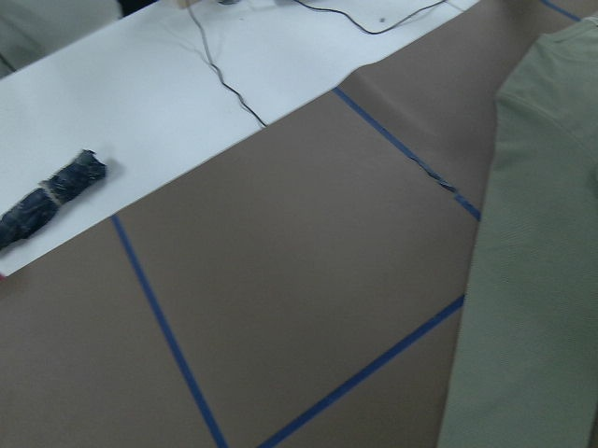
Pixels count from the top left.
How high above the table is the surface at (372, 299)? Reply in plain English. Measured up from the table, the surface at (372, 299) is at 0.0 centimetres.
